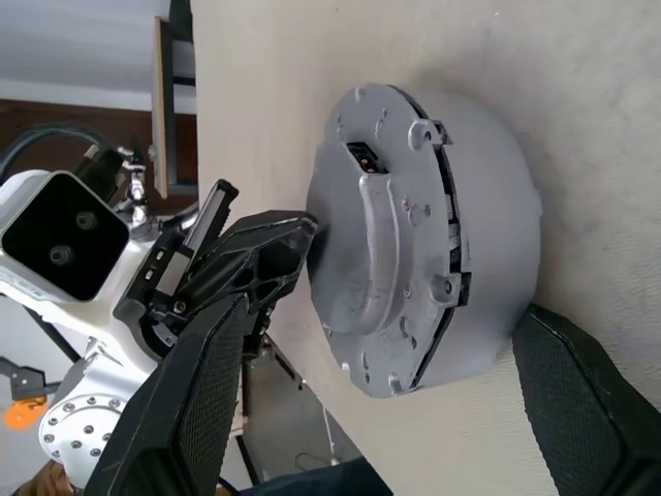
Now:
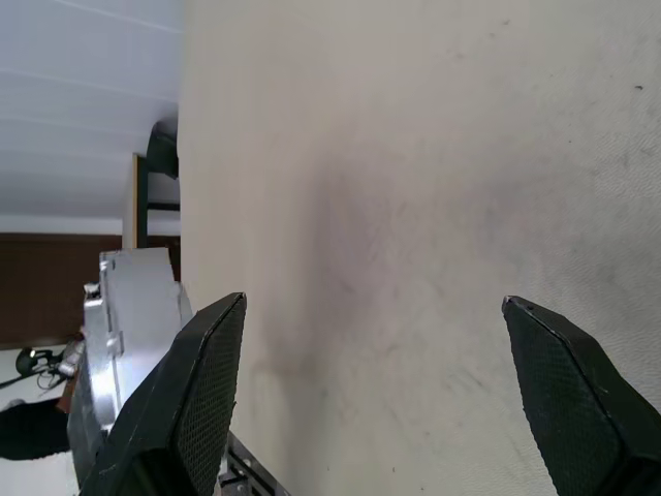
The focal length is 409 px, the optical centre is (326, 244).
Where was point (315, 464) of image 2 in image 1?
[294, 328]
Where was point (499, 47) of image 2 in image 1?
out of view
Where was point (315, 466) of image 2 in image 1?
[294, 330]
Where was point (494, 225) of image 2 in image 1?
[479, 63]
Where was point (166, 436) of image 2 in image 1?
on the gripper
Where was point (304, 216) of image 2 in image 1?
[293, 70]
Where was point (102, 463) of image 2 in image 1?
on the gripper
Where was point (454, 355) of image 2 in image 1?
hidden
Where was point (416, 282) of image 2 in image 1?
hidden
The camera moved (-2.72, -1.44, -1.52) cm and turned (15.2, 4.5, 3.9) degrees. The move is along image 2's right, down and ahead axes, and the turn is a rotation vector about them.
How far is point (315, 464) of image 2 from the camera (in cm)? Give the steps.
Same point in image 1: (294, 328)
Lens distortion: small
Corrected for the turn = (294, 328) rotated by (-15.2, -4.5, -3.9) degrees = (267, 456)
Shift in x = 267 - 315 = -48 px
Pixels from centre = 267 - 326 = -59 px
Depth = (focal length * move right - pixels from centre * move ahead) / shift = (409 * (-2.72) - (-59) * (-1.52)) / (-48) = (-1112.48 - 89.68) / (-48) = -1202.16 / (-48) = 25.0 cm
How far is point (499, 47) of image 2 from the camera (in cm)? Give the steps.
Same point in image 1: out of view, so can't triangulate
Depth by eye: about 13.7 cm
